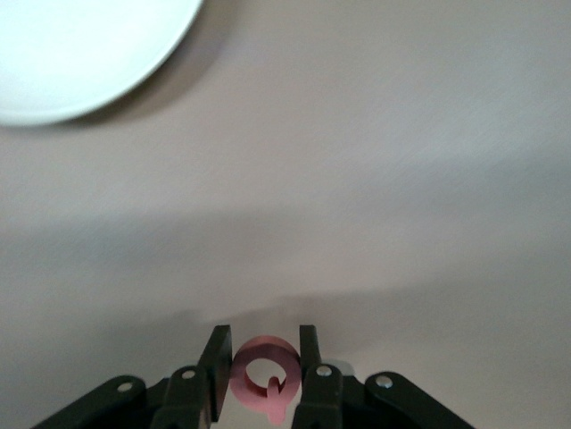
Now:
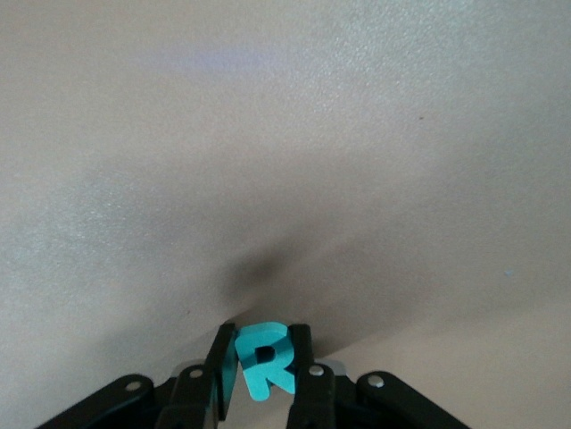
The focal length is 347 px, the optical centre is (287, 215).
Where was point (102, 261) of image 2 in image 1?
[504, 280]
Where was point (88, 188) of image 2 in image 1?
[524, 228]
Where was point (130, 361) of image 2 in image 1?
[481, 360]
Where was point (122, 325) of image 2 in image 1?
[491, 331]
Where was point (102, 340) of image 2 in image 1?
[470, 336]
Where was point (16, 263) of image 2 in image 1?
[444, 257]
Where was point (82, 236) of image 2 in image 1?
[501, 258]
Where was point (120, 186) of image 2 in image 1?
[546, 236]
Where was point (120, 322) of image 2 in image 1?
[492, 328]
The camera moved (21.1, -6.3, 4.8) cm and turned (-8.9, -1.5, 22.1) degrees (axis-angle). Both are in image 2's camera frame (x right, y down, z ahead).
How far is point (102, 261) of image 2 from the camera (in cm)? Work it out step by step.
Same point in image 1: (504, 280)
Lens distortion: small
With the camera's turn undone = (504, 280) rotated by (8.9, 1.5, -22.1) degrees = (515, 138)
Shift in x = 515 - 102 = 413 px
Pixels from centre = 515 - 287 = 228 px
Depth = (focal length × move right - pixels from centre × move ahead) / shift = (347 × 21.1 - 228 × 4.8) / 413 = (7321.7 - 1094.4) / 413 = 6227.3 / 413 = 15.1 cm
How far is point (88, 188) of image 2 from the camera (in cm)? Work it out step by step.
Same point in image 1: (524, 228)
Lens distortion: small
With the camera's turn undone = (524, 228) rotated by (8.9, 1.5, -22.1) degrees = (520, 78)
Shift in x = 520 - 88 = 432 px
Pixels from centre = 520 - 287 = 233 px
Depth = (focal length × move right - pixels from centre × move ahead) / shift = (347 × 21.1 - 233 × 4.8) / 432 = (7321.7 - 1118.4) / 432 = 6203.3 / 432 = 14.4 cm
